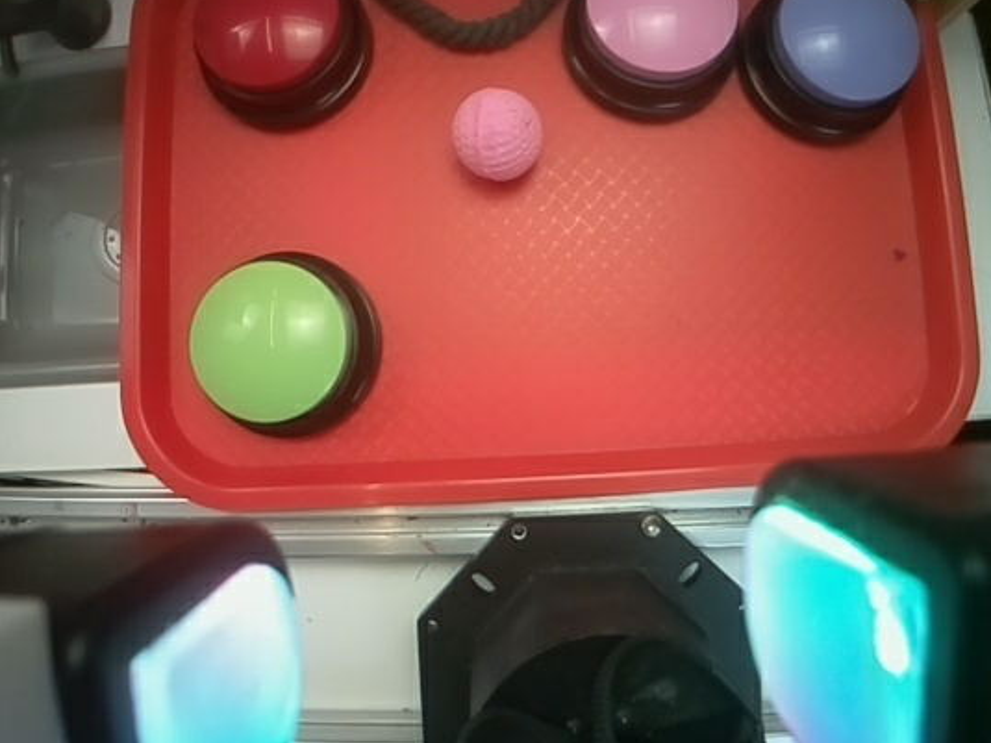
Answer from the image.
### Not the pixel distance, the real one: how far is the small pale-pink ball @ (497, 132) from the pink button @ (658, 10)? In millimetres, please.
91 millimetres

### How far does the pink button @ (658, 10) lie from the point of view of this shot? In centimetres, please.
26.8 centimetres

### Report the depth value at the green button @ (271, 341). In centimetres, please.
26.0 centimetres

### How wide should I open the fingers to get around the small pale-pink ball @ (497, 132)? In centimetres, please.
4.1 centimetres

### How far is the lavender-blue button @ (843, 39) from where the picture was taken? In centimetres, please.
26.8 centimetres

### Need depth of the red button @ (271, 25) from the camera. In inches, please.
10.6 inches

